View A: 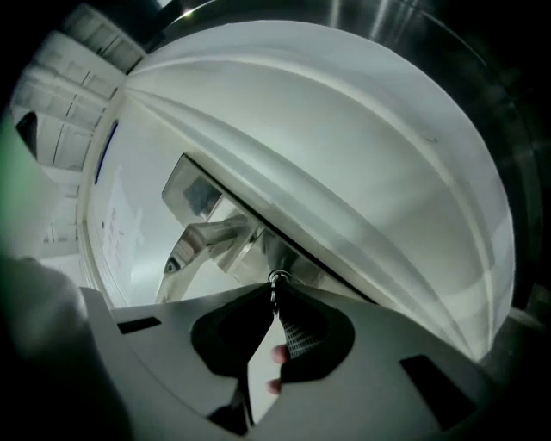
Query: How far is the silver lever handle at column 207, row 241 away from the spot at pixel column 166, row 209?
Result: I get 141 mm.
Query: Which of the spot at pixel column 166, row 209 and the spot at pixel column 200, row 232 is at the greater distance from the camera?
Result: It would be the spot at pixel column 166, row 209.
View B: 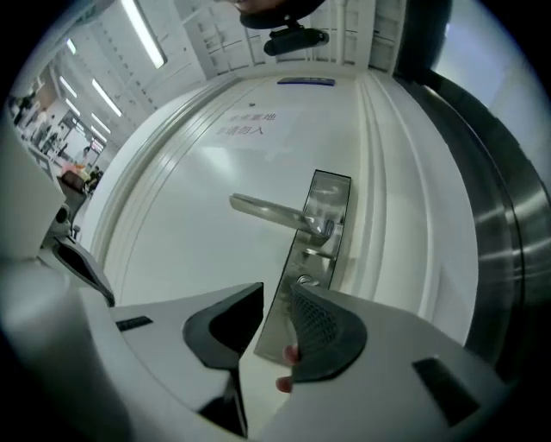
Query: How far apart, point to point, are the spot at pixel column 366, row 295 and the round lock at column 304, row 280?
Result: Roughly 81 mm in a straight line.
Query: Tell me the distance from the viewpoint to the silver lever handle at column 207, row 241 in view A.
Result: Close to 80 mm.
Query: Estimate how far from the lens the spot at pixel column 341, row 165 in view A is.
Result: Looks like 81 mm.
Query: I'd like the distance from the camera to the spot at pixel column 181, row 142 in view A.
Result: It's roughly 147 mm from the lens.
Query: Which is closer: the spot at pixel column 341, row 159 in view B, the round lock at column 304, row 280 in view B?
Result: Closer: the round lock at column 304, row 280 in view B
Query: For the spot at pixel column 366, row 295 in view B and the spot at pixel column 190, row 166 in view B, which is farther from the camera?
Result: The spot at pixel column 190, row 166 in view B, by depth.
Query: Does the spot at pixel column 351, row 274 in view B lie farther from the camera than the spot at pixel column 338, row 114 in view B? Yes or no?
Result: No
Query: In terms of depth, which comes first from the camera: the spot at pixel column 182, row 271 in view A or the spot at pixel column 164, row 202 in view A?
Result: That's the spot at pixel column 182, row 271 in view A.
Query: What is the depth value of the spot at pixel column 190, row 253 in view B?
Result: About 216 mm from the camera.
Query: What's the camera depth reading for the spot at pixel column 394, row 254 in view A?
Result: 82 mm from the camera.
